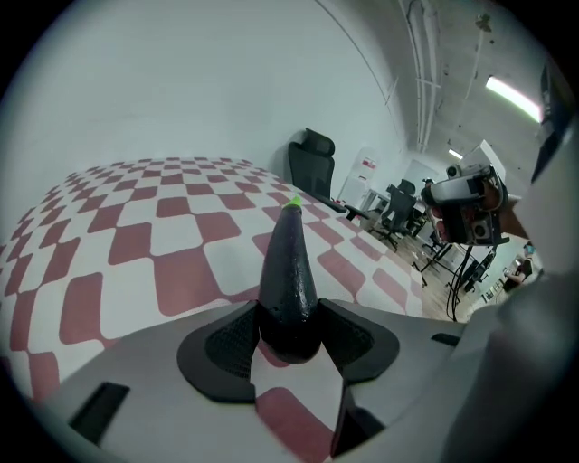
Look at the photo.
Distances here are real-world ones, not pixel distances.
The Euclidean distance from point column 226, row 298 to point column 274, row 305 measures 6.7 centimetres.
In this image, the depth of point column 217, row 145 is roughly 63.3 centimetres.
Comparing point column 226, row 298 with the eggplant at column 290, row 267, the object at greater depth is point column 226, row 298.
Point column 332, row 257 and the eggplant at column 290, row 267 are 16.0 centimetres apart.
